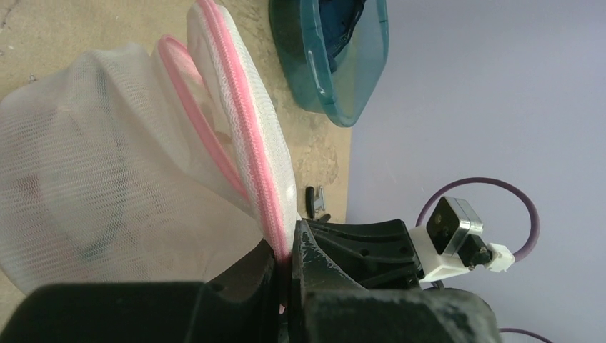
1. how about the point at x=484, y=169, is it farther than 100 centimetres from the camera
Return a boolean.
false
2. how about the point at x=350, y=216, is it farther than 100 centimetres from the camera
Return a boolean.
false
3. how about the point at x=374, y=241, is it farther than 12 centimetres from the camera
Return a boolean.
true
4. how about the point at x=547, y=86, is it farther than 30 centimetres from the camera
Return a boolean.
true
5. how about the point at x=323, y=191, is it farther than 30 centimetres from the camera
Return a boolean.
true
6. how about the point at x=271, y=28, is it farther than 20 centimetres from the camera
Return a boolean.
true
